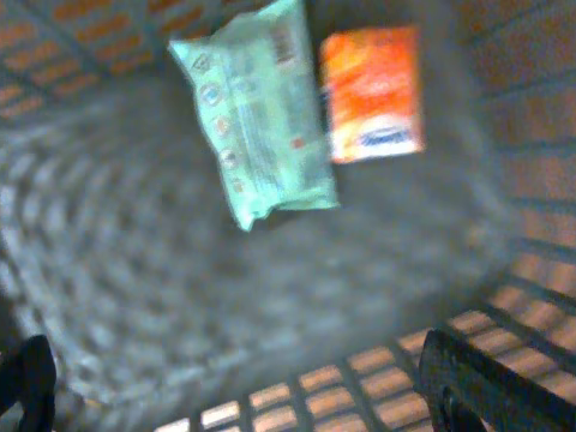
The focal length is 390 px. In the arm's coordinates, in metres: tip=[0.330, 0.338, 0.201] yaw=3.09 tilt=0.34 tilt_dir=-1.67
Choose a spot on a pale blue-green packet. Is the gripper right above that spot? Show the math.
Pale blue-green packet: at (247, 65)
Where the gripper would land: (234, 236)
Gap right in the picture ≈ 0.007 m
Gap up in the picture ≈ 0.102 m
Picture right, in the arm's axes = (cos(yaw), sin(yaw)) = (cos(3.09), sin(3.09)) = (-0.999, 0.052)
Picture up, in the arm's axes = (-sin(yaw), cos(yaw)) = (-0.052, -0.999)
Move = gap right × picture right + gap up × picture up = 0.007 × (-0.999, 0.052) + 0.102 × (-0.052, -0.999) = (-0.012, -0.102) m
New position = tip + move = (0.330, 0.338) + (-0.012, -0.102) = (0.318, 0.236) m
Distance to move = √((-0.012)² + (-0.102)²) = 0.103 m
Lined up (within 0.02 m)? 0.103 ≥ 0.02, so no
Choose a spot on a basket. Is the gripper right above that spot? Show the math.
Basket: at (45, 223)
Where the gripper would land: (234, 236)
Gap right in the picture ≈ -0.131 m
Gap up in the picture ≈ 0.007 m
Picture right, in the arm's axes = (cos(yaw), sin(yaw)) = (cos(3.09), sin(3.09)) = (-0.999, 0.052)
Picture up, in the arm's axes = (-sin(yaw), cos(yaw)) = (-0.052, -0.999)
Move = gap right × picture right + gap up × picture up = -0.131 × (-0.999, 0.052) + 0.007 × (-0.052, -0.999) = (0.131, -0.014) m
New position = tip + move = (0.330, 0.338) + (0.131, -0.014) = (0.461, 0.324) m
Distance to move = √(0.131² + (-0.014)²) = 0.132 m
Lined up (within 0.02 m)? 0.132 ≥ 0.02, so no
